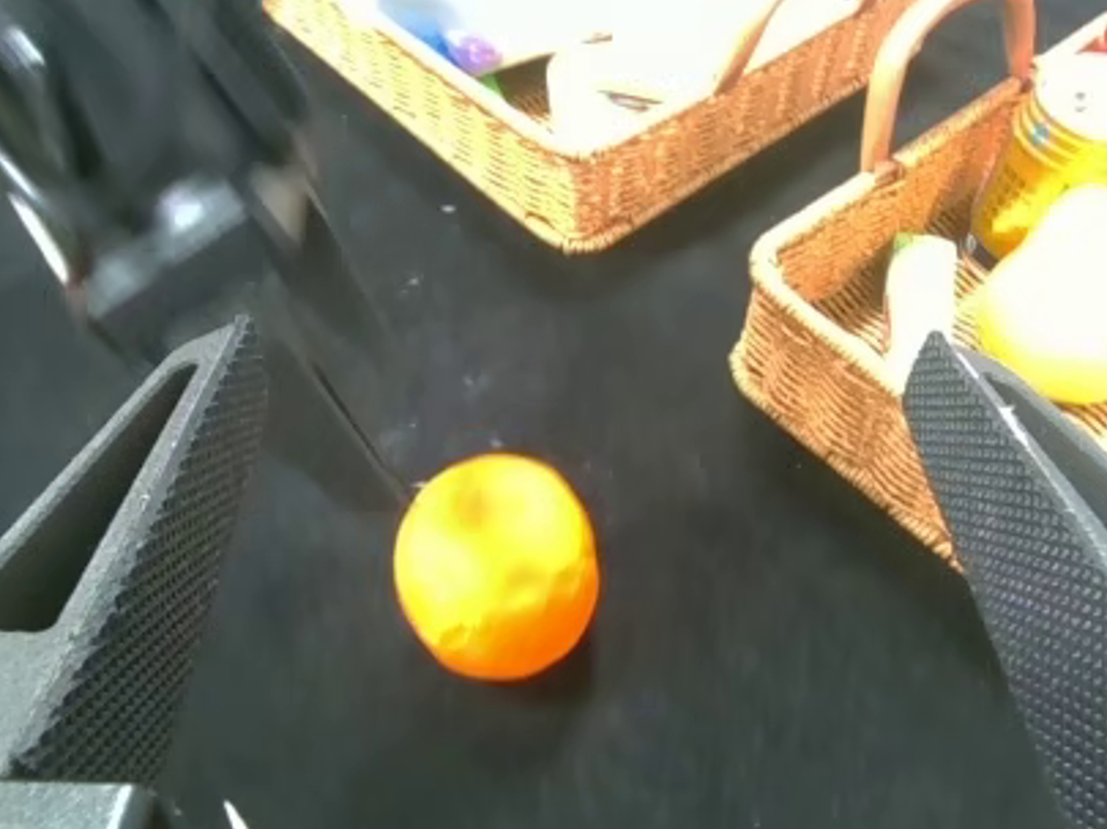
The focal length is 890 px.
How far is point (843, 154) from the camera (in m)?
0.504
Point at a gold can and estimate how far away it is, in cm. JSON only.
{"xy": [1105, 116], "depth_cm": 36.1}
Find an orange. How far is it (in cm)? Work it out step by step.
Pixel: (498, 545)
Edges: (496, 455), (496, 679)
Size in the image = 679 - 455 = 224 px
Physical size ≈ 7.6 cm
Distance from the camera = focal length · physical size / size in the image = 890 · 7.6 / 224 = 30.2 cm
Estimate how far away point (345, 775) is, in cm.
31.3
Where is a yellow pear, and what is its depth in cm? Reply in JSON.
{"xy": [1075, 299], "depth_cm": 35.2}
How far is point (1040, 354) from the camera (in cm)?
36.6
